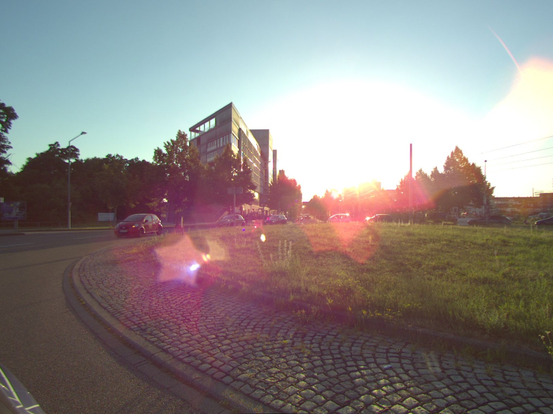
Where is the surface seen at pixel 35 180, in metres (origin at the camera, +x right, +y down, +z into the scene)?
(-40.34, -4.30, 57.85)

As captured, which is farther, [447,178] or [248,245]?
[447,178]

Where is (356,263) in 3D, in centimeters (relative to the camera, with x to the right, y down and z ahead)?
(186, 128, 801)

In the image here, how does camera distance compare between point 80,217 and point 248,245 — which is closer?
point 248,245

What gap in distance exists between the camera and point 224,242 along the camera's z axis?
561 inches

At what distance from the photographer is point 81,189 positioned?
64.1 m

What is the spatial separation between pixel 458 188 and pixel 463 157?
7961 millimetres

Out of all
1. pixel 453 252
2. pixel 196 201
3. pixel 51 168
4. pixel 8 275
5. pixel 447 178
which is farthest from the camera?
pixel 447 178

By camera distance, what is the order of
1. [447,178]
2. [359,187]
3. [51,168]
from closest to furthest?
1. [359,187]
2. [51,168]
3. [447,178]

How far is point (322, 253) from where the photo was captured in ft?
31.7

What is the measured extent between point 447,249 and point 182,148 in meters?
43.2

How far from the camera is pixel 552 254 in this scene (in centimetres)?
861

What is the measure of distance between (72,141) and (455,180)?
6326 cm

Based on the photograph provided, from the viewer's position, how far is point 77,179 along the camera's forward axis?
2731 inches

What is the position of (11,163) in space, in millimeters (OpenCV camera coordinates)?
(-36166, -5758, 47254)

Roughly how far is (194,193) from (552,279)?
45.2m

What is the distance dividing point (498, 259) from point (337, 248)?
4.12m

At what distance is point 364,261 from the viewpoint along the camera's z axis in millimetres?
7890

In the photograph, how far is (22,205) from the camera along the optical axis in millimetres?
48664

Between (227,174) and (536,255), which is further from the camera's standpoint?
(227,174)

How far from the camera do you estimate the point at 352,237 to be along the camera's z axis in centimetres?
1398

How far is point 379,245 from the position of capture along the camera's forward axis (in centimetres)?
1117

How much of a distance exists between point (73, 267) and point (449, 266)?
9.30 metres
